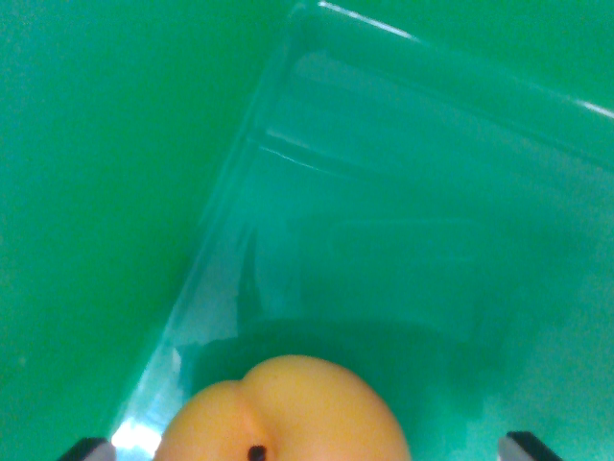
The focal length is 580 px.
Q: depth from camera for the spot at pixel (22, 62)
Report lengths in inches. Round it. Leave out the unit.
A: 4
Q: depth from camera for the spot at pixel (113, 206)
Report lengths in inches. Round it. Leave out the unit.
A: 5
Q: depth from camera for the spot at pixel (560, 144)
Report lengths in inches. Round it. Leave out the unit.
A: 7
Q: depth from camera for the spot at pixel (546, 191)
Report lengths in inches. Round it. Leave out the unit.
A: 7
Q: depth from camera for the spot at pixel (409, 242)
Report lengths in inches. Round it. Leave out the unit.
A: 7
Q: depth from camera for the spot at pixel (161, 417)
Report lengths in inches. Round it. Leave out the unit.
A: 7
